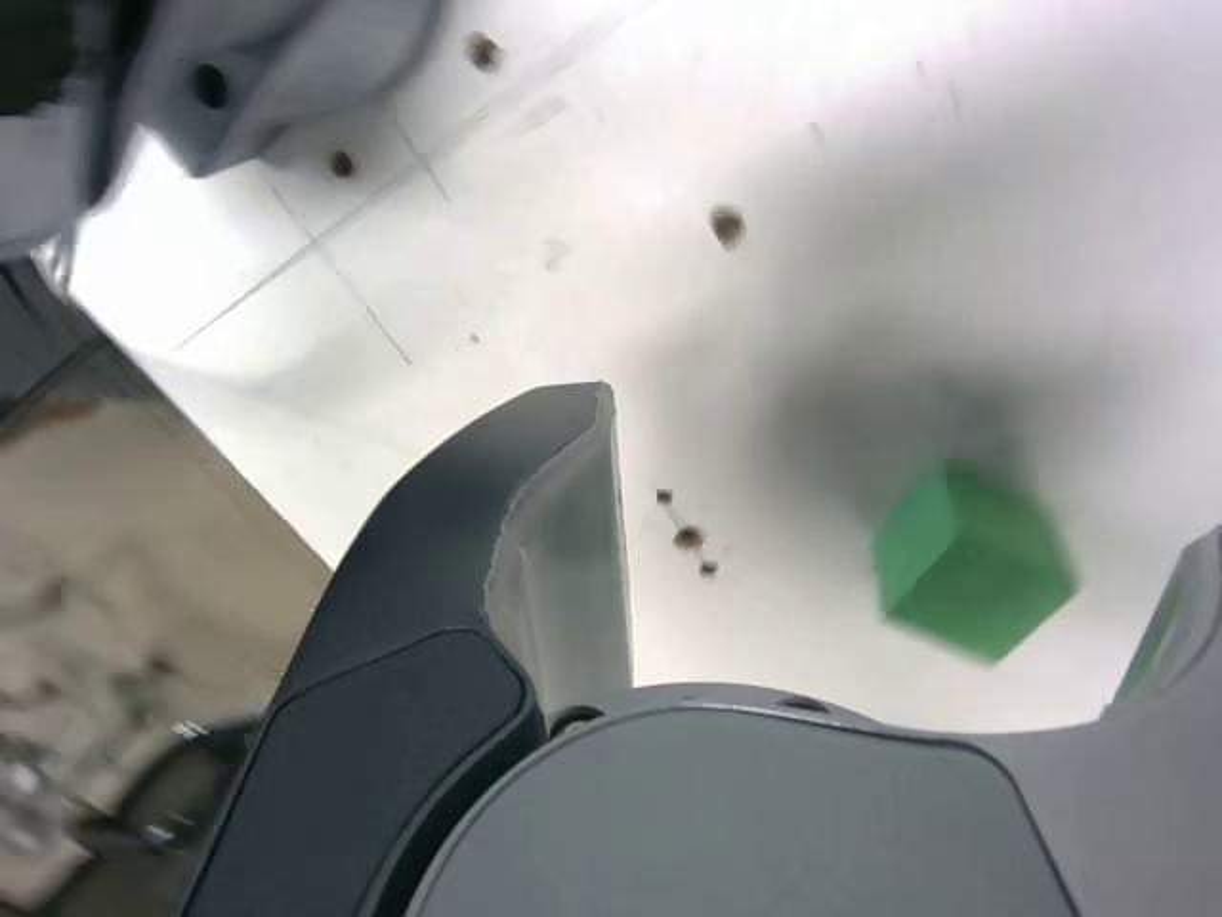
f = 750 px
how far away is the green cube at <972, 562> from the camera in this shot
The depth is 0.215m.
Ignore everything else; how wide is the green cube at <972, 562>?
0.058m
